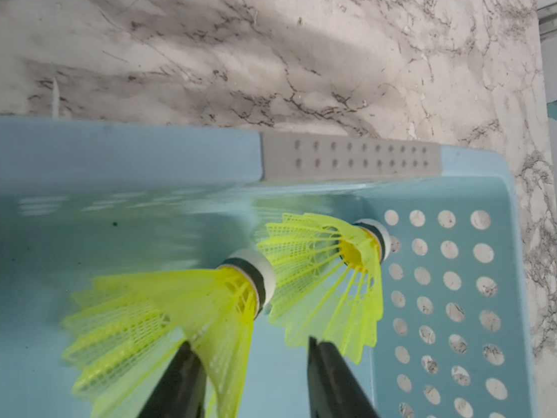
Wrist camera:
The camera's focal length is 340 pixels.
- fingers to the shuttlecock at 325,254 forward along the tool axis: 77 millimeters
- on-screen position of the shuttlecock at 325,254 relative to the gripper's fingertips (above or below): above
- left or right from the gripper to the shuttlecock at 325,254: right
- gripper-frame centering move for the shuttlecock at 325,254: right 38 millimeters / down 33 millimeters
